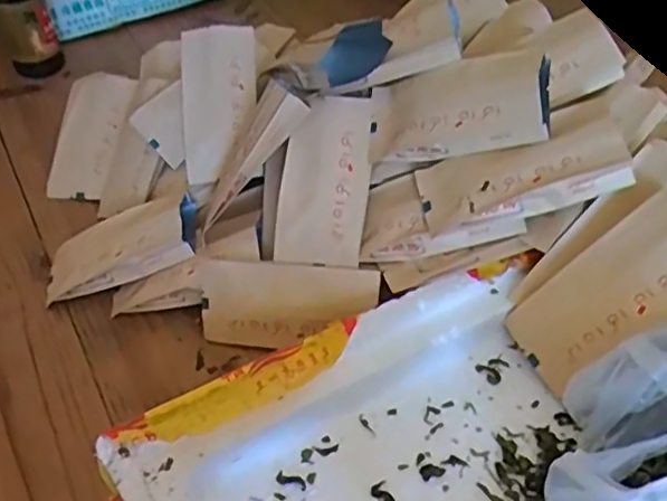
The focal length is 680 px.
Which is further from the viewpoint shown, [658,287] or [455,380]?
[455,380]

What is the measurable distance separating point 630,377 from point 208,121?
12.34 inches

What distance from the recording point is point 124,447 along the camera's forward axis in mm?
318

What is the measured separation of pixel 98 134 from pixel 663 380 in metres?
0.434

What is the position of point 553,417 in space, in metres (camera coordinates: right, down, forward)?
(0.115, 0.087, 0.357)

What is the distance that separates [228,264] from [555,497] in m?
0.226

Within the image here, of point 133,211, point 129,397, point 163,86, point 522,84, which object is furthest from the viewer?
point 163,86

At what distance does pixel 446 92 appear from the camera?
401 mm

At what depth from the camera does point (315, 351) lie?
1.152 feet

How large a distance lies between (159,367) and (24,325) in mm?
98

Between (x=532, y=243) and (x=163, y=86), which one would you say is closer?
(x=532, y=243)

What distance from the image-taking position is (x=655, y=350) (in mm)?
311

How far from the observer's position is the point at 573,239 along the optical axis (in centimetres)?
37.0

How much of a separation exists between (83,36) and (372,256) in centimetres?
49.2

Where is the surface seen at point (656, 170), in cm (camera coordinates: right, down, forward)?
(16.8, -4.2, 35.7)

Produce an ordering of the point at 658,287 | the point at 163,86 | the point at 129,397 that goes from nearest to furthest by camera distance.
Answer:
the point at 658,287 < the point at 129,397 < the point at 163,86

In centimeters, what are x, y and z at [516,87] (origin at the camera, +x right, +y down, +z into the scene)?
(9.9, -8.7, 36.8)

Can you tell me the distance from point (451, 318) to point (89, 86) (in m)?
0.376

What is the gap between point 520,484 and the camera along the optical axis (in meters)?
0.332

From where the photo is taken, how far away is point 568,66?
0.390m

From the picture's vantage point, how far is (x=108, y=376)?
0.410 metres

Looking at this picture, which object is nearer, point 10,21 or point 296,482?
point 296,482

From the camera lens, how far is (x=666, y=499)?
243mm
